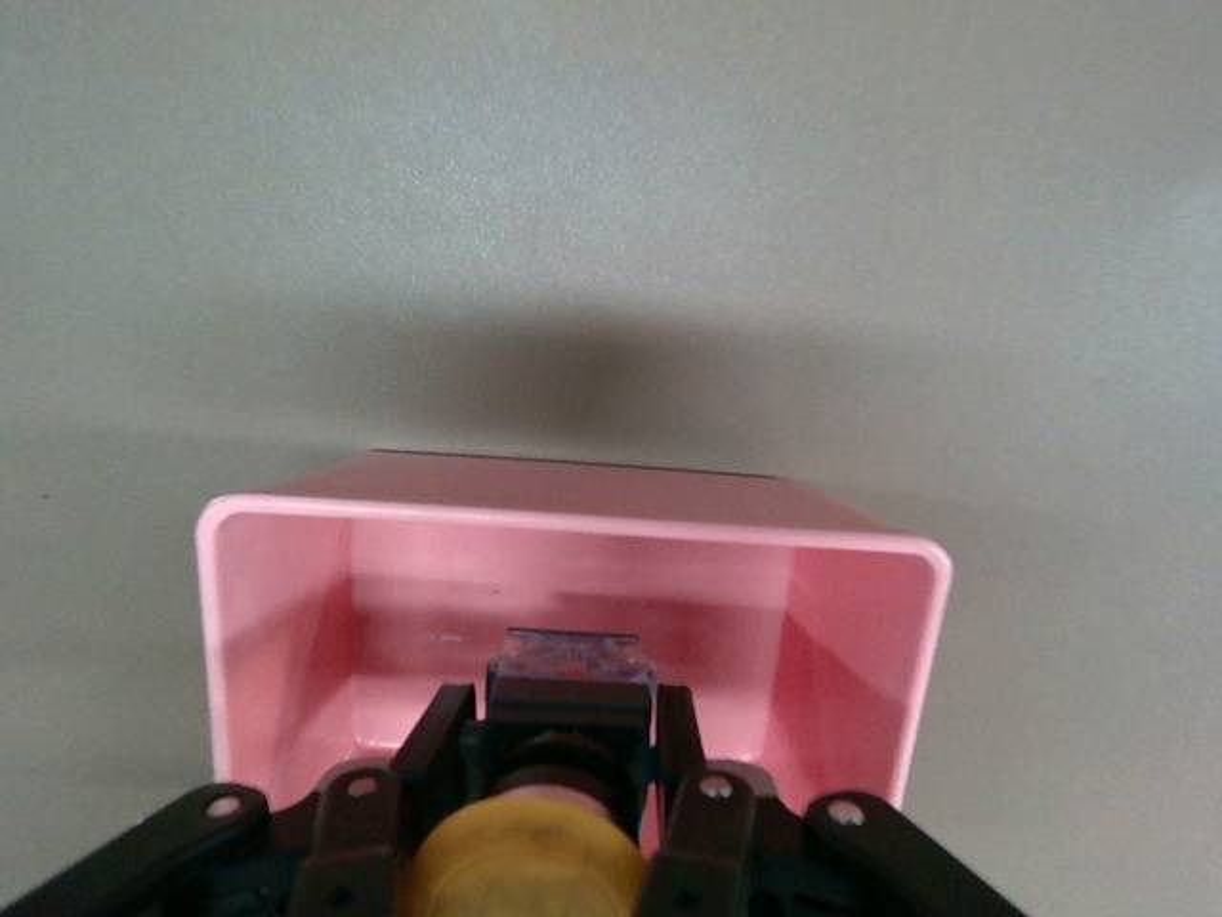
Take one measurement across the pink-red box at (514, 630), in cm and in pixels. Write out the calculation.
Real span ~ 14.2 cm
Endpoints: (204, 629), (936, 632)
Apparent span = sqrt((936 - 204)**2 + (632 - 629)**2) = 732 px
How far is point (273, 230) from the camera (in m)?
0.19
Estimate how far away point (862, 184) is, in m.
0.19
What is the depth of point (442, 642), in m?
0.21
